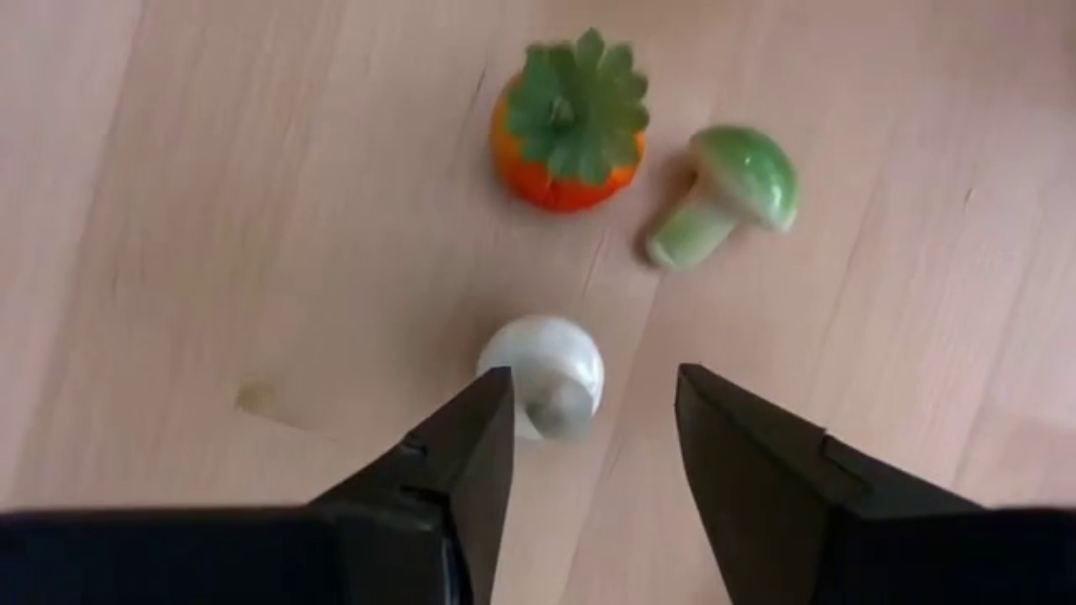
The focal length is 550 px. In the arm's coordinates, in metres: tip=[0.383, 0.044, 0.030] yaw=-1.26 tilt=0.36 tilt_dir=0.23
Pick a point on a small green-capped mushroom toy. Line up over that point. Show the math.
Small green-capped mushroom toy: pixel (745, 192)
Going straight down, the gripper lands at: (582, 388)
Gap right in the picture: about 0.035 m
Gap up in the picture: about 0.043 m
Picture right, in the arm's axes = (cos(yaw), sin(yaw)) = (cos(-1.26), sin(-1.26)) = (0.306, -0.952)
Picture up, in the arm's axes = (-sin(yaw), cos(yaw)) = (0.952, 0.306)
Move = gap right * picture right + gap up * picture up = 0.035 * (0.306, -0.952) + 0.043 * (0.952, 0.306) = (0.052, -0.020) m
Target = tip + move = (0.383, 0.044) + (0.052, -0.020) = (0.435, 0.024) m
Length of the move = sqrt(0.052^2 + (-0.020)^2) = 0.056 m
Lined up before the move (within 0.02 m)? 0.056 >= 0.02, so no
